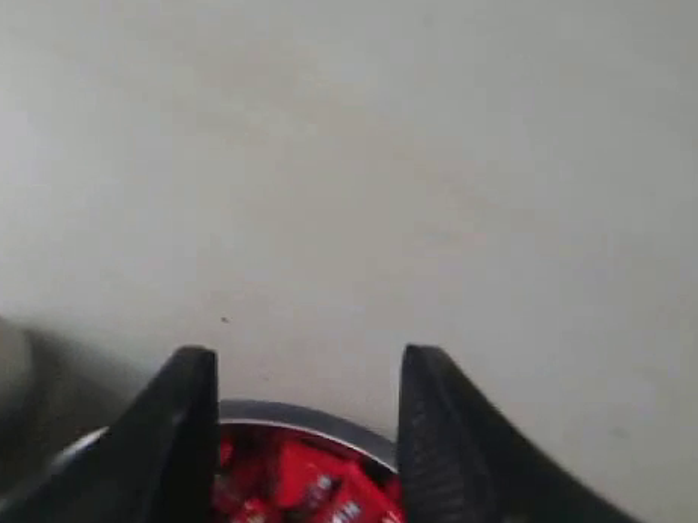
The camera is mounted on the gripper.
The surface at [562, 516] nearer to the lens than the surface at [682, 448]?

Yes

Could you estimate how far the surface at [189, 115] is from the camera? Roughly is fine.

33 cm

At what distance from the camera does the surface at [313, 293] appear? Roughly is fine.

32 cm

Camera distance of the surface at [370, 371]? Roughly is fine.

32 cm

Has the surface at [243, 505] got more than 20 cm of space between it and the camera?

Yes

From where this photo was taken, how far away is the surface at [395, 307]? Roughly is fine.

32 cm

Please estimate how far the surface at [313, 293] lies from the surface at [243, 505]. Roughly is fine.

9 cm

